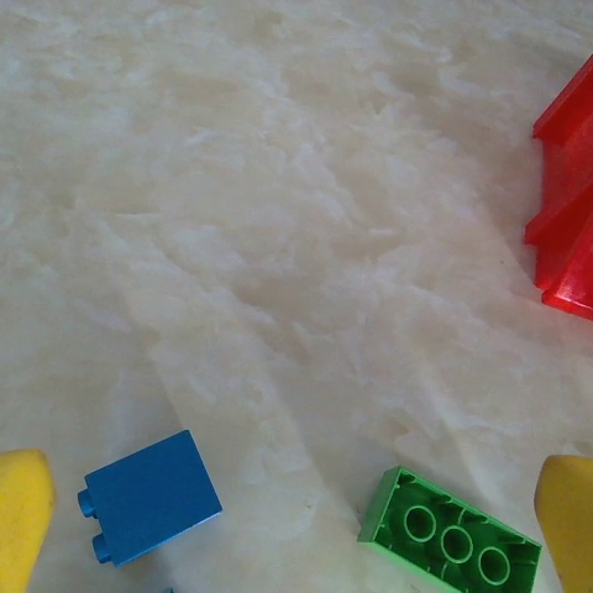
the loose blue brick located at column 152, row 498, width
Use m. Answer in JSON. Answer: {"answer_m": 0.038}
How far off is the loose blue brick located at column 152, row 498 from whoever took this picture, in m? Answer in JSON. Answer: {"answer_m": 0.166}
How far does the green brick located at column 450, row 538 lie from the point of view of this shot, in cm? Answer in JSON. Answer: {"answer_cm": 19.1}
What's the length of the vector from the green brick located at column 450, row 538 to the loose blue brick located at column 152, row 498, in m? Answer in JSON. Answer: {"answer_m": 0.116}
